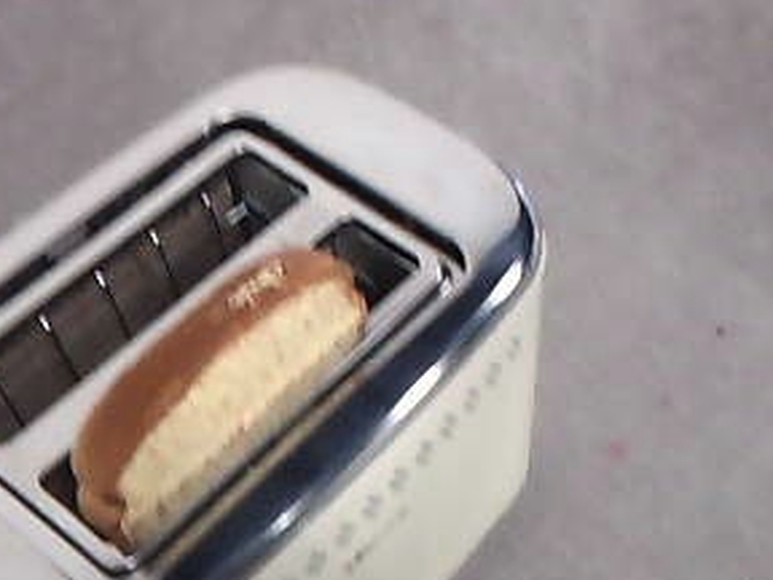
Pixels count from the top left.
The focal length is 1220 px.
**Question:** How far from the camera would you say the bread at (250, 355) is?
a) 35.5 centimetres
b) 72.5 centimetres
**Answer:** a

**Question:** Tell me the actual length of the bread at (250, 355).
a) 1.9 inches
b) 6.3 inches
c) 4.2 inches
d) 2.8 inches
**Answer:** c

